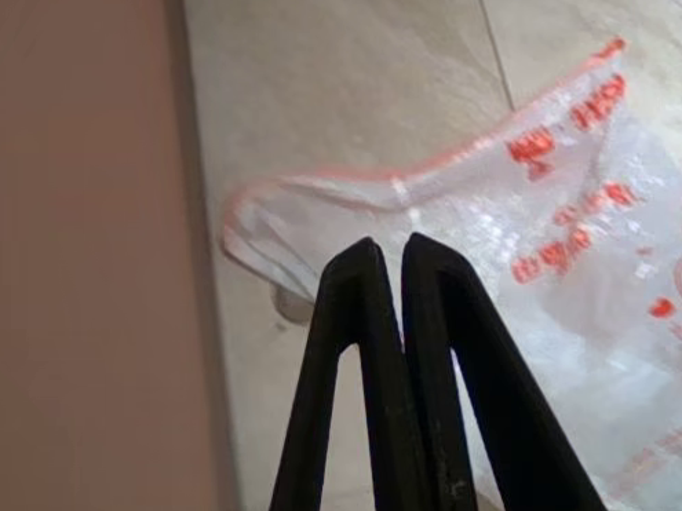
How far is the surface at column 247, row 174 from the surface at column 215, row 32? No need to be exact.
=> 19 centimeters.
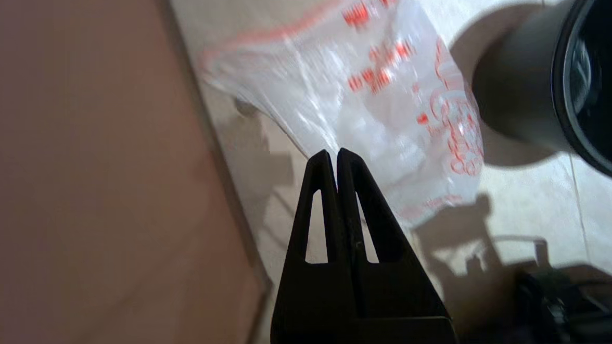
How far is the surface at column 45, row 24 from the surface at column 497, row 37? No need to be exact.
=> 65 centimeters.
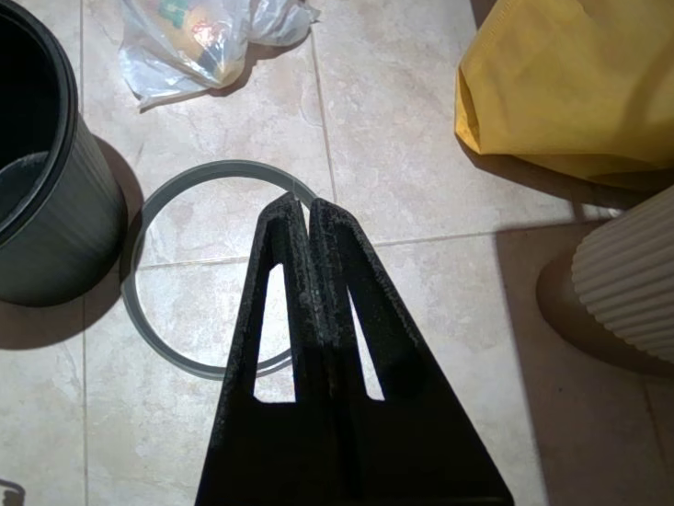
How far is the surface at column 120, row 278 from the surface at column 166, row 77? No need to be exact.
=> 26 centimeters.
